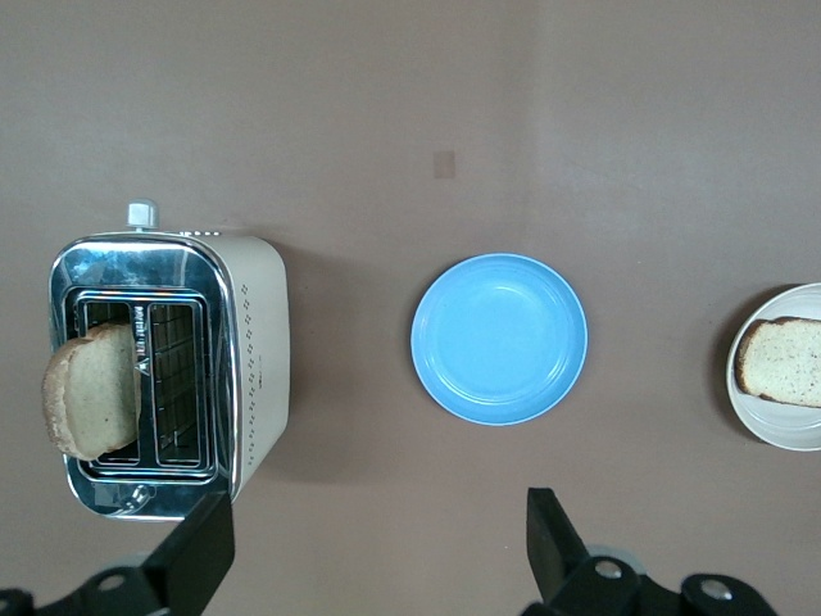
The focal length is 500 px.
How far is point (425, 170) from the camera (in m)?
0.55
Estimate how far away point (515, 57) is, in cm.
53.3
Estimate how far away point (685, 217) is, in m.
0.56
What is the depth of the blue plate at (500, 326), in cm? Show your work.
Physical size ≈ 19.8 cm
Edge pixels: (412, 340), (586, 340)
Apparent size = 586 - 412 = 174 px
Distance = focal length × physical size / apparent size = 500 × 19.8 / 174 = 56.9 cm
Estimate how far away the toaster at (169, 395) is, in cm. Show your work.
Physical size ≈ 24.5 cm
Edge pixels: (169, 232), (169, 519)
Apparent size = 519 - 232 = 287 px
Distance = focal length × physical size / apparent size = 500 × 24.5 / 287 = 42.7 cm
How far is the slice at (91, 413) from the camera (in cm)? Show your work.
Physical size ≈ 9.7 cm
Edge pixels: (86, 336), (95, 457)
Apparent size = √((95 - 86)² + (457 - 336)²) = 121 px
Distance = focal length × physical size / apparent size = 500 × 9.7 / 121 = 40.1 cm
